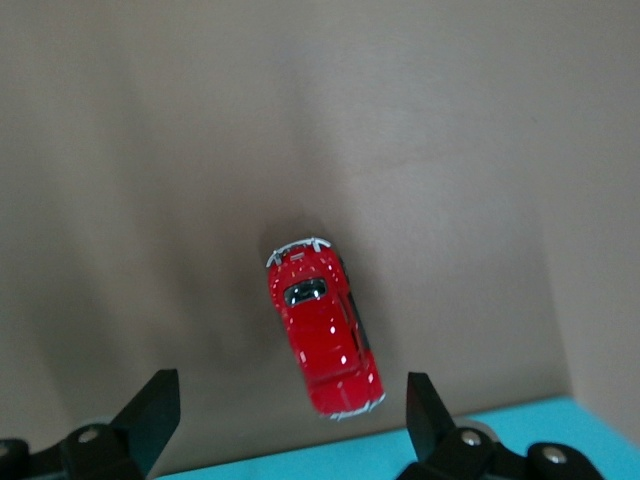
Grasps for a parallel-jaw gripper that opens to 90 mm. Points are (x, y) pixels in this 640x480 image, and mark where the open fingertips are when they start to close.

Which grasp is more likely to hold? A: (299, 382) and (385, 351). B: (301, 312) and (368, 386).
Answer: A

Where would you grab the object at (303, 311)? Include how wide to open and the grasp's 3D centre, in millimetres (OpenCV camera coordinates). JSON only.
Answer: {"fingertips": [[278, 339], [374, 306]], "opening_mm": 62, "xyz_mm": [2, 50, 235]}

